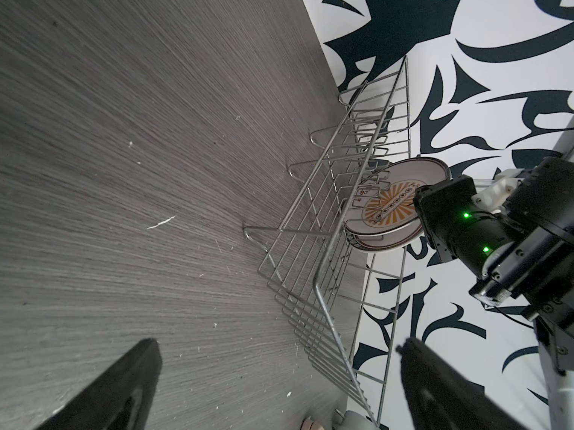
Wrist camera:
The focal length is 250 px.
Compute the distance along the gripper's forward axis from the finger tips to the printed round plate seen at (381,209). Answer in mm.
364 millimetres
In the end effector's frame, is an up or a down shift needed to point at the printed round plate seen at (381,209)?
down
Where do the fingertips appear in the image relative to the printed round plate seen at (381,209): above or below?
below
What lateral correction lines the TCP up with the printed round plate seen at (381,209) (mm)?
right by 204 millimetres
